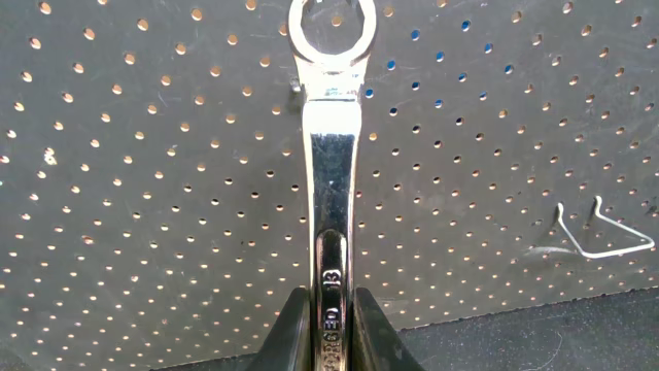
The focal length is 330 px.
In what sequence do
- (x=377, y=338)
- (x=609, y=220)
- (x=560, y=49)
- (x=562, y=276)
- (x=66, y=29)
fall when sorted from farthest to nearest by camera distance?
(x=562, y=276) → (x=609, y=220) → (x=560, y=49) → (x=66, y=29) → (x=377, y=338)

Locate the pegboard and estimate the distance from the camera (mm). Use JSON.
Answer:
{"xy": [153, 186], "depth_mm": 203}

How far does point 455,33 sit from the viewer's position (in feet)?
0.555

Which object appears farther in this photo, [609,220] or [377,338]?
[609,220]

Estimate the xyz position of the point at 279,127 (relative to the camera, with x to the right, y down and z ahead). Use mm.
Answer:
(-24, -33, 189)

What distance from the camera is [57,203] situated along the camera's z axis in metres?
0.205

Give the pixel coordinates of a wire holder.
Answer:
(598, 232)

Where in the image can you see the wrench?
[332, 176]

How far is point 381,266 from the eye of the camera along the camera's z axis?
0.839 feet

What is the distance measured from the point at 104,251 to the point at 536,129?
0.961 feet

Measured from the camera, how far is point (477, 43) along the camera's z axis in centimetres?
17.3

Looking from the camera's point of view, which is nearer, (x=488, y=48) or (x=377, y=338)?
(x=377, y=338)

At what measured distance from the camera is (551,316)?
0.292 m

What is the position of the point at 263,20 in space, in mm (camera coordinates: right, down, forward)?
(-28, -80, 160)

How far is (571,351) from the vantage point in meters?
0.271

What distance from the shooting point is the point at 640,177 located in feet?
0.748

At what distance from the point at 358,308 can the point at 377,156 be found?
0.133 meters

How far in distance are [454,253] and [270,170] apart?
0.154 m

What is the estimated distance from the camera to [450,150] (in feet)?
0.674

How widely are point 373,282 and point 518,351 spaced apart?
13.8cm
